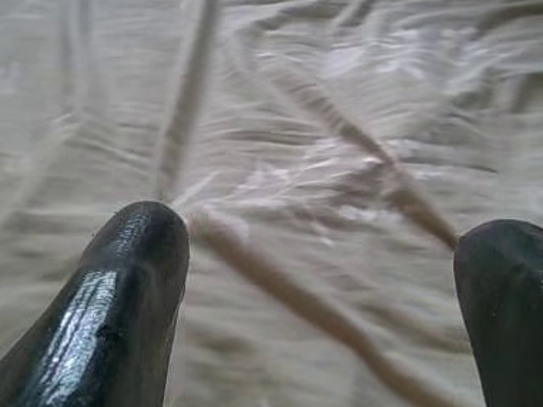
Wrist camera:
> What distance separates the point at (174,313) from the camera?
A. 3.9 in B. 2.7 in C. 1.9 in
A. 3.9 in
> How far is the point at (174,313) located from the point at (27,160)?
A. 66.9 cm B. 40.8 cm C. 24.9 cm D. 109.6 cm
B. 40.8 cm
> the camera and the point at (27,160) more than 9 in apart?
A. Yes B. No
A. Yes
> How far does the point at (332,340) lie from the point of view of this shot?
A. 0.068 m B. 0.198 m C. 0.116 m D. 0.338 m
D. 0.338 m
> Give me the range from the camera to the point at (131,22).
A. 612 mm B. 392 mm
A. 612 mm
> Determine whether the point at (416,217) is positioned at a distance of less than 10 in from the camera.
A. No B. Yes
A. No
